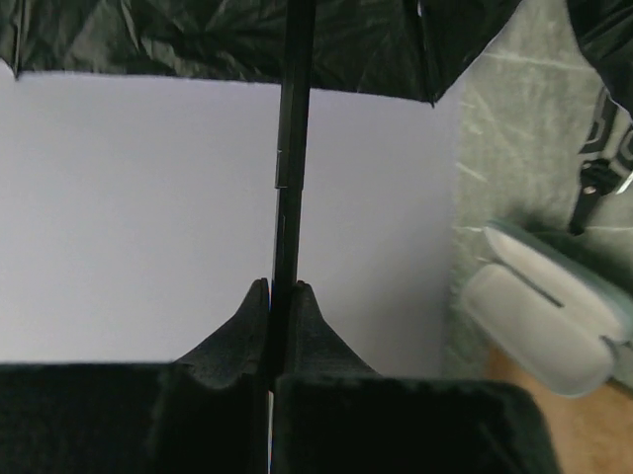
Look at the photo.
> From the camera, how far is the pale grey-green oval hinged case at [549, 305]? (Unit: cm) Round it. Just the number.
48
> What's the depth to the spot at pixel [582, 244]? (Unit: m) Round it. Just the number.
0.44
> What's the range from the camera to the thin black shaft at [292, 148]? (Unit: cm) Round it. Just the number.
13
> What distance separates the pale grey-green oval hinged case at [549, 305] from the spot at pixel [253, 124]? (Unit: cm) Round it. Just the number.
39
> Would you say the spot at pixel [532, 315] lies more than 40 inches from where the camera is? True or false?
False.
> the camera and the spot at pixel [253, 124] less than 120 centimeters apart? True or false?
True.
